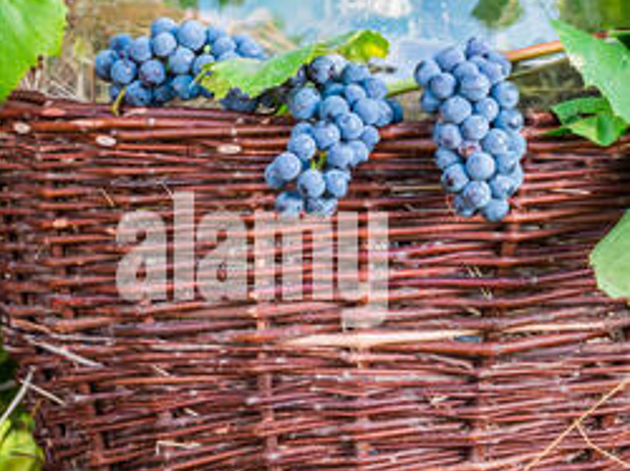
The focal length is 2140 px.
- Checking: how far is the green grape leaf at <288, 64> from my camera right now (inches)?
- 46.1 in
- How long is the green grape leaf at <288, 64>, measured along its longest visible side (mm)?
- 103 mm
